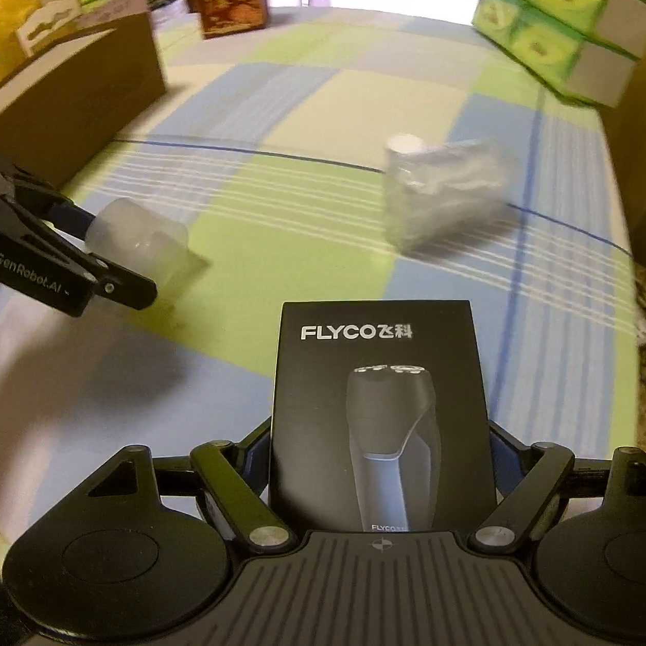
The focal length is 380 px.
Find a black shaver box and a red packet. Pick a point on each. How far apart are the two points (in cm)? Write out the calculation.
Black shaver box: at (381, 419), depth ≈ 11.6 cm
Red packet: at (229, 15), depth ≈ 41.4 cm
Gap across the image ≈ 56.6 cm
Depth gap = 41.4 − 11.6 = 29.8 cm
Distance = √(gap across the image² + depth gap²) = √(56.6² + 29.8²) = 64.0 cm
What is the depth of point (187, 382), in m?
0.20
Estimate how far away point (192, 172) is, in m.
0.28
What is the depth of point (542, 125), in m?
0.33
